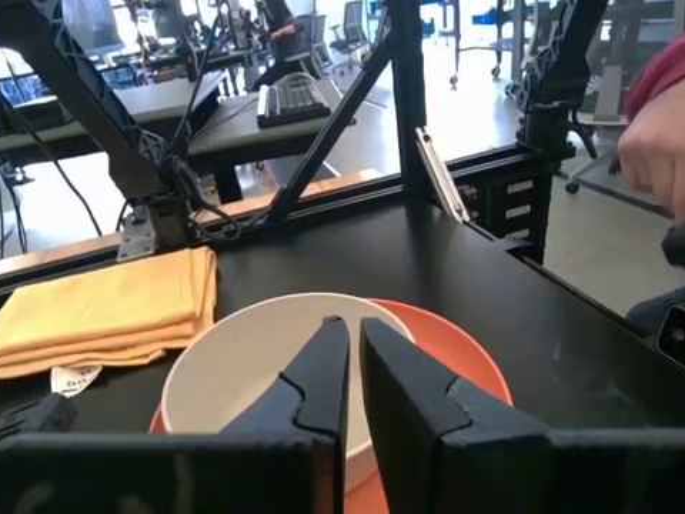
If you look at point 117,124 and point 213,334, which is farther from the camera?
point 117,124

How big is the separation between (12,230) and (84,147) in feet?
9.325

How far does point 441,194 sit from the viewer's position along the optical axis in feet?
2.102

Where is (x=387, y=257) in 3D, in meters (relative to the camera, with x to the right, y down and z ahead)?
(0.052, 0.001, 0.550)

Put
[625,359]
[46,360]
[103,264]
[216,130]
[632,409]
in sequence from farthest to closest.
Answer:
[216,130] → [103,264] → [46,360] → [625,359] → [632,409]

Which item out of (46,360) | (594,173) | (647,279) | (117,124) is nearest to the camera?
(46,360)

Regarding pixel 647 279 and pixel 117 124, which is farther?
pixel 647 279

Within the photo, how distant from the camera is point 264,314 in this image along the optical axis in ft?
1.202

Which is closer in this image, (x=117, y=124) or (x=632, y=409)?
(x=632, y=409)

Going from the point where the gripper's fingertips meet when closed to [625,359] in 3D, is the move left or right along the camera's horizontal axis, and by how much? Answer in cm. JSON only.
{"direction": "right", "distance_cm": 21.2}

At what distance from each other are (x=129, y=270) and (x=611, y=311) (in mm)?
524

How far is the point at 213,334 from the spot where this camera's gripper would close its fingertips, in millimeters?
261

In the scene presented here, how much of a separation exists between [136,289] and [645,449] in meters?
0.549

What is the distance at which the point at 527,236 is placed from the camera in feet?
2.592

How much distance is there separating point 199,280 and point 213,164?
1.533ft

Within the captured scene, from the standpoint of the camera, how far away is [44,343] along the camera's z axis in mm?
428

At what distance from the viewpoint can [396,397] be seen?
0.253 ft

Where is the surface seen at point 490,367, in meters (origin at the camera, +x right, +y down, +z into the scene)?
(0.102, 0.077, 0.325)

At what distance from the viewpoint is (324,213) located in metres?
0.667

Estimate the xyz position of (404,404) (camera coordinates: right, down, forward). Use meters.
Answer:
(0.010, 0.023, 0.072)

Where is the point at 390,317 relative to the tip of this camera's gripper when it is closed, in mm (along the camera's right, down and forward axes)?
(31, 24, 226)

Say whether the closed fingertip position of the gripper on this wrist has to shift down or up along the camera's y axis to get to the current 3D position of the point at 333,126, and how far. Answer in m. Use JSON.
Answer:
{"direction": "up", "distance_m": 0.196}

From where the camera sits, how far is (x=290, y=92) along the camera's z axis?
1.178 meters

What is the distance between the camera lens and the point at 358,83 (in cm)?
61.2

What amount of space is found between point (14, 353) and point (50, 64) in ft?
0.909

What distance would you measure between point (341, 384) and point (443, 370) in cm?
1.8

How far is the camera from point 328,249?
1.928 feet
